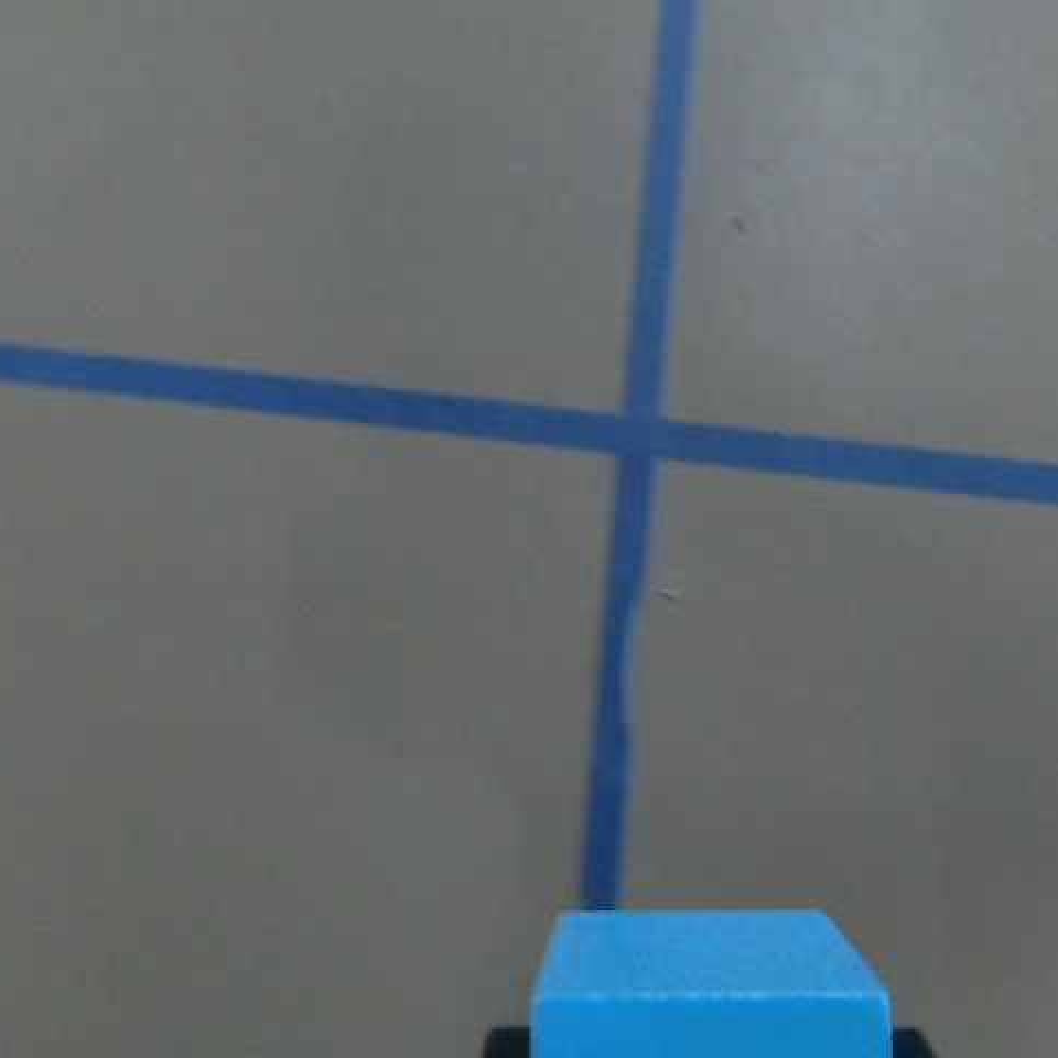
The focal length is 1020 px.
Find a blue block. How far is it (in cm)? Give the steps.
Pixel: (638, 981)
Endpoints: (538, 984), (880, 984)
Apparent span = 880 - 538 = 342 px
Real span ~ 4.6 cm
Depth = focal length * real span / apparent span = 1020 * 4.6 / 342 = 13.7 cm
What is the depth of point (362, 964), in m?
0.245
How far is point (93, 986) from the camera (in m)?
0.247
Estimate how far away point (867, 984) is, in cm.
13.9
